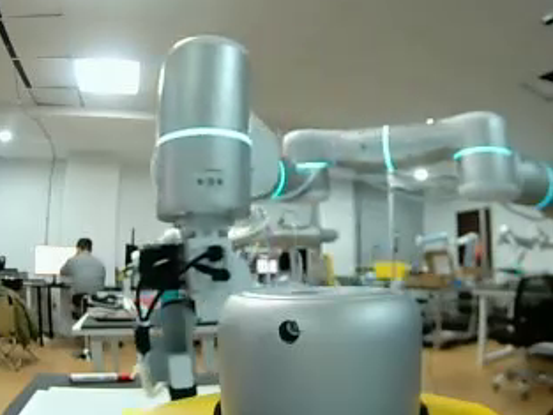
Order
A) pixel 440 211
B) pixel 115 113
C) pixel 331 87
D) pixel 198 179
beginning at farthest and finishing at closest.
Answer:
pixel 440 211
pixel 115 113
pixel 331 87
pixel 198 179

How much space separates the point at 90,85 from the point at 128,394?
329.6cm

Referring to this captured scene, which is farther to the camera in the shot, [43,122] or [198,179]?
[43,122]

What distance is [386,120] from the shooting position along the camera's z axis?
4010 millimetres

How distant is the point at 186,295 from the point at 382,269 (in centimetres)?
492.7

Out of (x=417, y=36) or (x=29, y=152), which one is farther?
(x=29, y=152)

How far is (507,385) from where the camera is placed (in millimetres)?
2200

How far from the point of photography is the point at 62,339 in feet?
13.334

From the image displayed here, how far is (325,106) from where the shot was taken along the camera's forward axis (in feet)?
12.423

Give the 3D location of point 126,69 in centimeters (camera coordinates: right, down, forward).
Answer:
(-133.2, -120.4, 293.4)

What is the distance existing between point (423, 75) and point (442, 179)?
2558mm

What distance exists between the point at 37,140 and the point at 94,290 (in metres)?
2.188

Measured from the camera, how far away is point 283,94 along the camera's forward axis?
3544 mm

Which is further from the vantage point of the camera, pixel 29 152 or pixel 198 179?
pixel 29 152

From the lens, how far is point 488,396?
2080 millimetres

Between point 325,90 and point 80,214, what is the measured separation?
3380 mm

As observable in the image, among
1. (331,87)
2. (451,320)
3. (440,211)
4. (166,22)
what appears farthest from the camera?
(440,211)

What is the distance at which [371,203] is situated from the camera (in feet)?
16.782

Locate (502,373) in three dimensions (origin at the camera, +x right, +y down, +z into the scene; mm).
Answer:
(1800, 1336, 2406)

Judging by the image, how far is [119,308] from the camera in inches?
62.81

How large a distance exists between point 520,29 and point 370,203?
10.969 feet

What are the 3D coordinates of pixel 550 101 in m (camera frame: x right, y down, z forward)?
(2.699, -1.152, 2.936)

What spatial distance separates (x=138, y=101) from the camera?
3621mm
